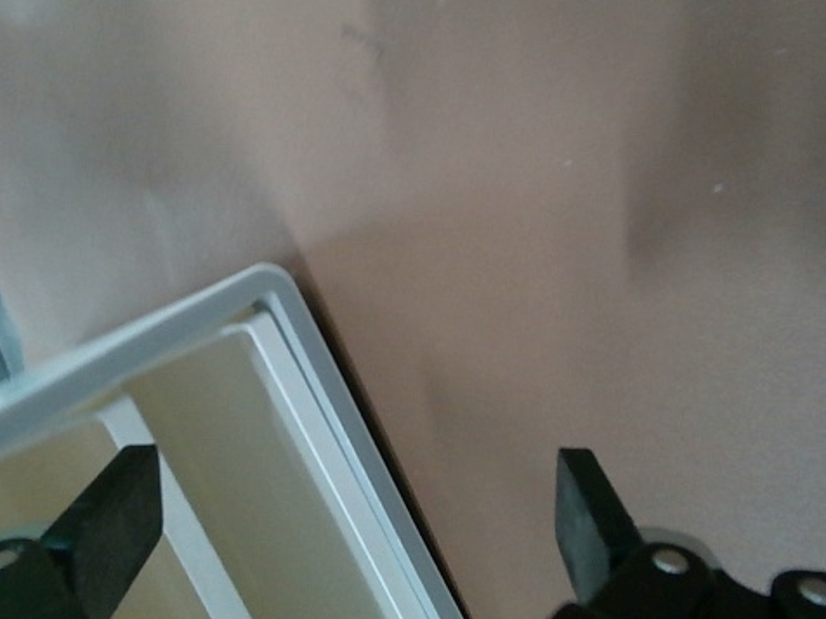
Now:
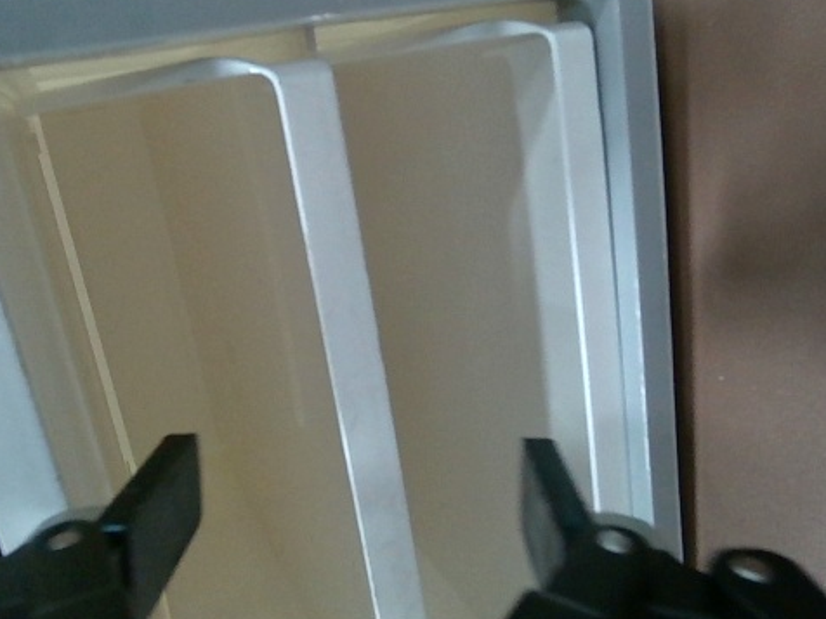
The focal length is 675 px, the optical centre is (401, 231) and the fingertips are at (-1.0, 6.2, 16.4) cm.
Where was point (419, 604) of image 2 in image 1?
out of view
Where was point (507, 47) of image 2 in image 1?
[228, 339]
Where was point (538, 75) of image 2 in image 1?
[251, 347]
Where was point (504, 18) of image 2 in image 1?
[221, 325]
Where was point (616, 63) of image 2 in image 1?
[289, 327]
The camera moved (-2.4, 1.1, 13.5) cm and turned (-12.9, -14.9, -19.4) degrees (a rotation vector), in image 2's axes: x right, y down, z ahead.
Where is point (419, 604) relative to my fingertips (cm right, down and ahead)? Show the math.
Match in image 1: out of view, so can't triangulate
Depth by eye ≈ 15.3 cm
Right of the camera = (x - centre x) * depth / focal length = (419 - 401) * 15.3 / 675 = 0.4 cm
Down from the camera = (y - centre y) * depth / focal length = (604 - 231) * 15.3 / 675 = 8.5 cm
Offset = (right, down, depth) - fingertips = (0.4, 8.5, 15.3) - (-1.0, 6.2, 16.4) = (1.4, 2.3, -1.1) cm
Is that point where the fingertips would close? no
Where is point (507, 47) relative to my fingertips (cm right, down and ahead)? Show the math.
Match in image 1: (228, 339)
Lens distortion: small
Corrected for the turn = (228, 339) rotated by (12.9, 14.9, 19.4) degrees = (405, 155)
Shift in y = 155 - 47 = 108 px
Pixels from centre = 155 - 231 = -76 px
Depth = (focal length * move down - pixels from centre * move ahead) / shift = (675 * 1.1 - (-76) * 13.5) / 108 = (742.5 - (-1026)) / 108 = 1768.5 / 108 = 16.4 cm
Right of the camera = (x - centre x) * depth / focal length = (507 - 401) * 16.4 / 675 = 2.6 cm
Down from the camera = (y - centre y) * depth / focal length = (47 - 231) * 16.4 / 675 = -4.5 cm
Offset = (right, down, depth) - fingertips = (2.6, -4.5, 16.4) - (-1.0, 6.2, 16.4) = (3.6, -10.7, 0.0) cm
Is that point where the fingertips would close? no
